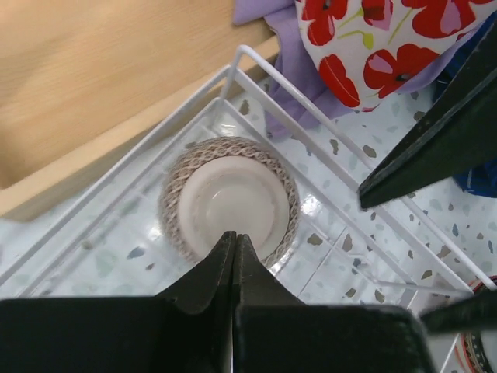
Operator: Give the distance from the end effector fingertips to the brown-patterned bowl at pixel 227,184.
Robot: I estimate 51 millimetres.
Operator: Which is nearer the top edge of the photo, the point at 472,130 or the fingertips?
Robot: The point at 472,130 is nearer the top of the photo than the fingertips.
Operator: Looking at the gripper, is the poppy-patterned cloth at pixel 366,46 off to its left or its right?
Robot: The answer is right.
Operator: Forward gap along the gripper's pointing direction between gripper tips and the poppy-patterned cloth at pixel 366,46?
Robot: About 165 millimetres.
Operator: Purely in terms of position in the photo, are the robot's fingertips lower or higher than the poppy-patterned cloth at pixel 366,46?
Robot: The robot's fingertips are lower in the photo.
